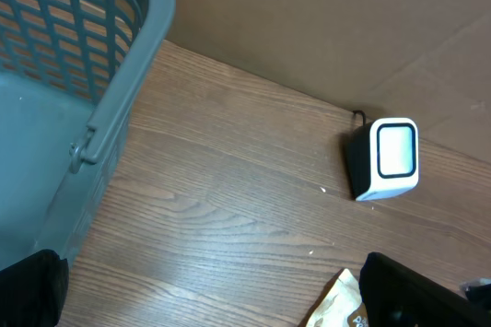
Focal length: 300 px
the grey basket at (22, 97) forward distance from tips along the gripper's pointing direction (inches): 14.1
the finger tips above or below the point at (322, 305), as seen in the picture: above
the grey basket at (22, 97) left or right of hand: left
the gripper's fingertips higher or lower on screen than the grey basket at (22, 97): lower
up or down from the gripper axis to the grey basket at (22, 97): down
